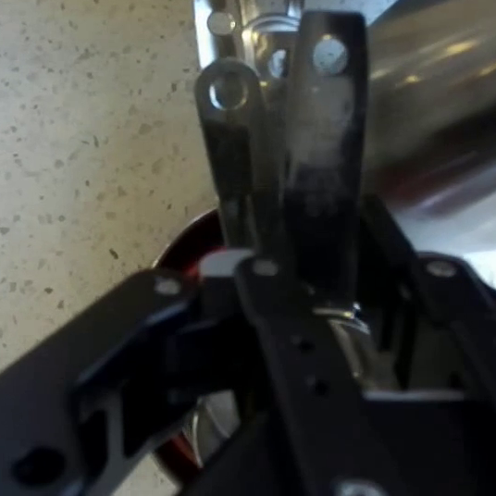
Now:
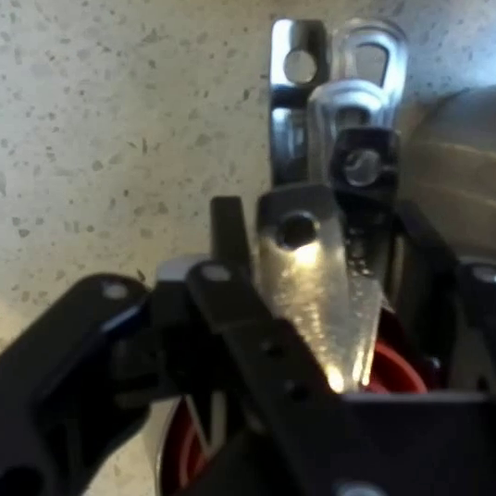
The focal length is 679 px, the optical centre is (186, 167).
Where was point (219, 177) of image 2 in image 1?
[166, 158]
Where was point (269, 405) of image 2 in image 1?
on the gripper
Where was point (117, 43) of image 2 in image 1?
[58, 63]
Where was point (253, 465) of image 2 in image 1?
on the gripper
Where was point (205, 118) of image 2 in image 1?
[143, 111]
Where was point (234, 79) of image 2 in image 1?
[161, 76]
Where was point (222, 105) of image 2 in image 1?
[155, 98]
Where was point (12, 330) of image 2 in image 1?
[6, 320]
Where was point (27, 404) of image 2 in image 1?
on the gripper
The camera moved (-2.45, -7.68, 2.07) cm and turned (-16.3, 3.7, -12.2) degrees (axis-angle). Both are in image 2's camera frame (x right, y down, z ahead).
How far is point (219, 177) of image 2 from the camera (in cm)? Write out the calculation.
Match in image 1: (166, 158)
Lens distortion: small
Without the rotation = (166, 158) rotated by (16.3, -3.7, 12.2) degrees = (144, -50)
Disparity in y = -50 - 177 = -227 px
Pixels from centre = -50 - 167 = -217 px
Depth = (focal length * move down - pixels from centre * move ahead) / disparity = (679 * (-7.68) - (-217) * 2.07) / (-227) = (-5214.72 - (-449.19)) / (-227) = -4765.53 / (-227) = 21.0 cm
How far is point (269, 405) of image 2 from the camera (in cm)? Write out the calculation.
Match in image 1: it moves with the camera, so can't triangulate
Depth: about 8.4 cm
